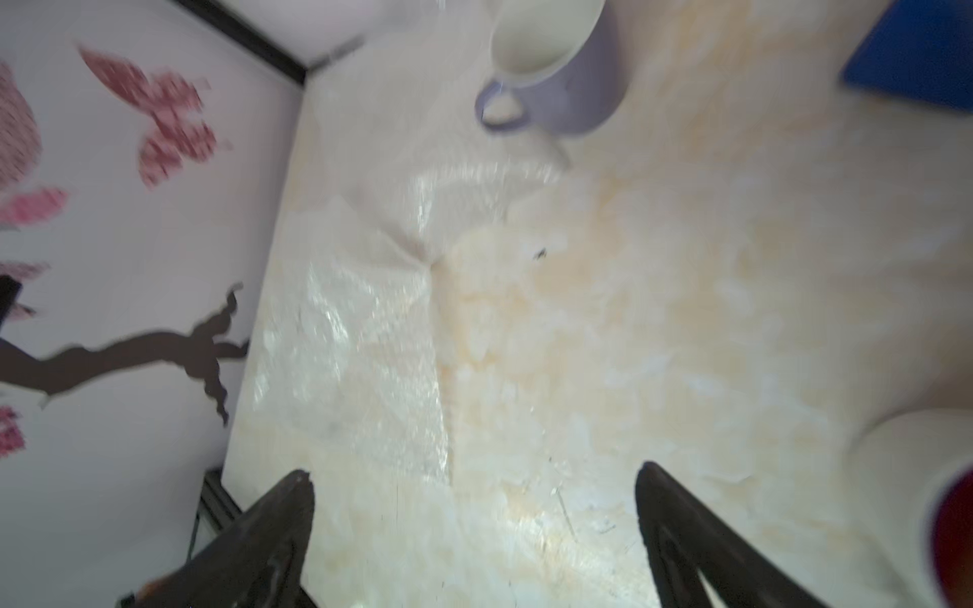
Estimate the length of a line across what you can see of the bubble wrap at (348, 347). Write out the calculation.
Physical size ≈ 31.4 cm
Edge pixels: (347, 204), (350, 448)
Size in the image = √((350 − 347)² + (448 − 204)²) = 244 px
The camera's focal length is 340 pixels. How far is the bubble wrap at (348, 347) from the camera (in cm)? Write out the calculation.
Depth = focal length × physical size / size in the image = 340 × 31.4 / 244 = 43.8 cm
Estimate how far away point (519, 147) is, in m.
0.338
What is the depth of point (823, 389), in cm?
19.3
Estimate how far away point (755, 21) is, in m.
0.243
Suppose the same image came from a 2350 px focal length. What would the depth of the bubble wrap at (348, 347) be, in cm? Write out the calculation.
Depth = focal length × physical size / size in the image = 2350 × 31.4 / 244 = 302.4 cm
